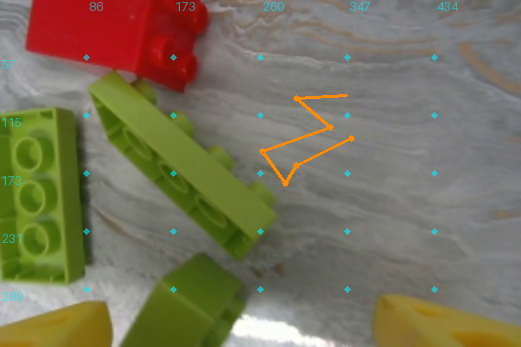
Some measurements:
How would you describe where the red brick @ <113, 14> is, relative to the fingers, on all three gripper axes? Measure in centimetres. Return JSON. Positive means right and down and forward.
{"right_cm": -3.5, "down_cm": -7.3, "forward_cm": 3.4}

